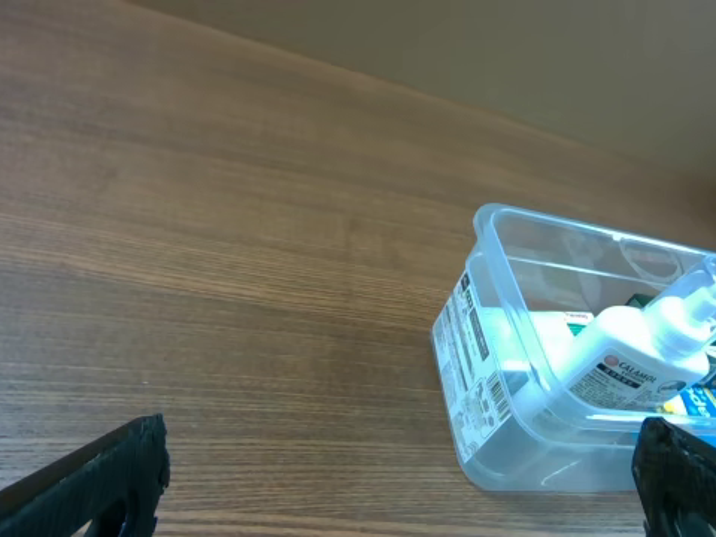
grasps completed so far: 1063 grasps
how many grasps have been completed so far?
1063 grasps have been completed so far.
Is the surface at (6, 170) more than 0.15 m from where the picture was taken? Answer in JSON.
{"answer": true}
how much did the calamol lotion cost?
can't tell the price from a photo
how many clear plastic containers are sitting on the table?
there's one clear plastic container on the table.
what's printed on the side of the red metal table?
the table isn't red metal, it's brown with a wood grain
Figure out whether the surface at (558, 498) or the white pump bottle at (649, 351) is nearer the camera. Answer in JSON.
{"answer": "white pump bottle at (649, 351)"}
